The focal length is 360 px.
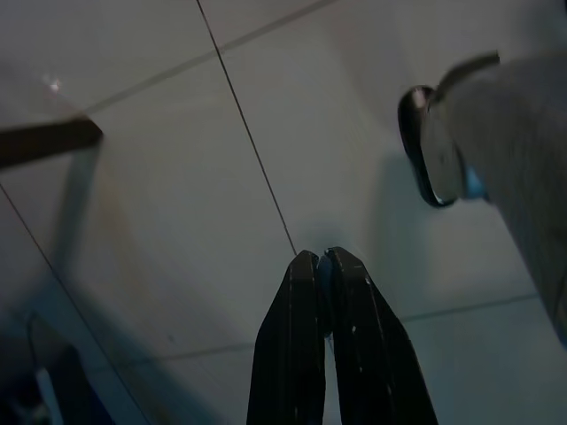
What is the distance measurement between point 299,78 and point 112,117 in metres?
0.36

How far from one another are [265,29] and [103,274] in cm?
65.7

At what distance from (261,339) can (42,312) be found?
3.524ft

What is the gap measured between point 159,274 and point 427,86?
658 mm

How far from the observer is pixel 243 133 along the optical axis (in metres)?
0.61

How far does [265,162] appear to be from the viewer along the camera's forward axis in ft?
2.06

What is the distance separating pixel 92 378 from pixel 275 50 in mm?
940

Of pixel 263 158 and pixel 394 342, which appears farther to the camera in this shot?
pixel 263 158

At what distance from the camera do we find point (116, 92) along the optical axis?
0.64 m

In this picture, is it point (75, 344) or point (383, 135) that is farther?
point (75, 344)

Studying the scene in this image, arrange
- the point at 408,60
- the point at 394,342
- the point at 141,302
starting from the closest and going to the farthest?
the point at 394,342 → the point at 408,60 → the point at 141,302

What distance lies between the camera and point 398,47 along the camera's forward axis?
0.52 meters

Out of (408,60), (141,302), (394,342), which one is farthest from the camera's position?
(141,302)

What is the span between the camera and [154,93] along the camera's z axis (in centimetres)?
62.2

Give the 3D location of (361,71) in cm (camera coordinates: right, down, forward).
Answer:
(11.4, -21.2, 54.4)

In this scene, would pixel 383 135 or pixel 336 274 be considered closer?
pixel 336 274

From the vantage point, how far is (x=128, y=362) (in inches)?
35.63

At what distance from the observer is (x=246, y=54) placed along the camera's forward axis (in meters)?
0.57

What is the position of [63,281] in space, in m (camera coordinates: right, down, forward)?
(-0.545, 0.170, 0.877)

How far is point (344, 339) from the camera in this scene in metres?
0.07

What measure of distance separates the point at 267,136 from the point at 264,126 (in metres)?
0.02

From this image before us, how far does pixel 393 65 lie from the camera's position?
53.2cm

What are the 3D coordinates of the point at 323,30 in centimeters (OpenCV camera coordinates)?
(5.6, -27.1, 53.7)
